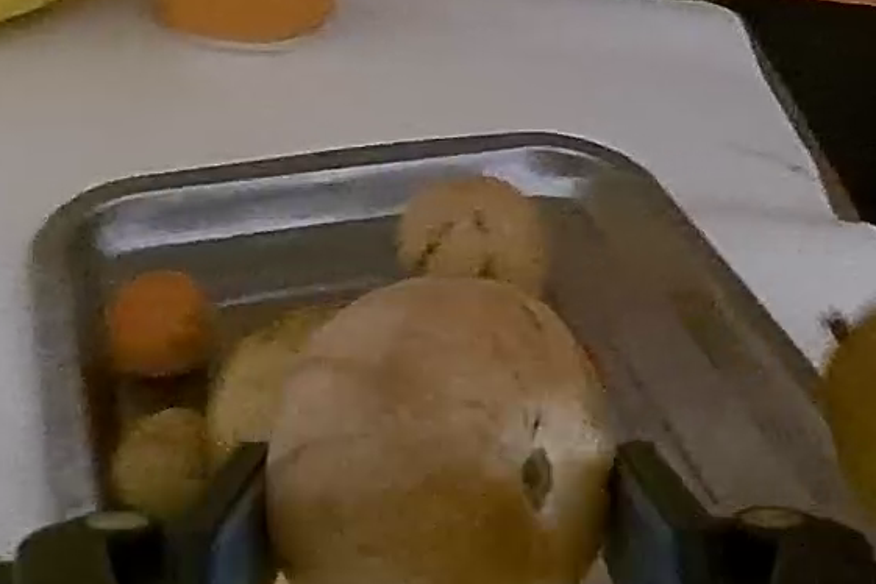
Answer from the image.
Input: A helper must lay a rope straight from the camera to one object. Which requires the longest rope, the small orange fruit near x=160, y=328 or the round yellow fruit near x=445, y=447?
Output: the small orange fruit
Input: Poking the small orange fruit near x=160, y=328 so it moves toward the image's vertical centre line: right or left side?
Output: left
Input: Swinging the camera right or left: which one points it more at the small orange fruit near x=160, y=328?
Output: left
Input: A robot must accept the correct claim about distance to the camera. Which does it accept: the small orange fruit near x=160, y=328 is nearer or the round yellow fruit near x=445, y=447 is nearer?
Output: the round yellow fruit is nearer
